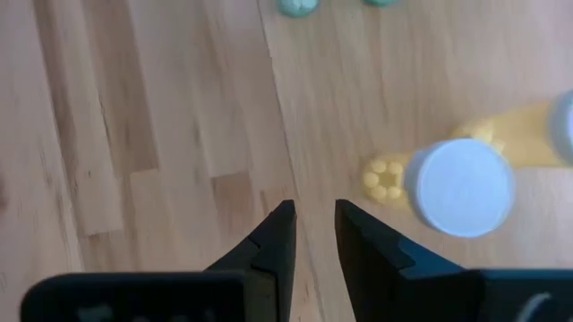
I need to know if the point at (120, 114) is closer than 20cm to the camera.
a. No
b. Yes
a
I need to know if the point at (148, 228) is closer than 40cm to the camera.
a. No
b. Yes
b
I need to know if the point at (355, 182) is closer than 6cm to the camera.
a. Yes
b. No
b
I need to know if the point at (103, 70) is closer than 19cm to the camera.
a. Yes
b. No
b
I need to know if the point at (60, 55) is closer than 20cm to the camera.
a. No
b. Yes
a
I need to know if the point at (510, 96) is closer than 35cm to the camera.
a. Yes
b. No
a
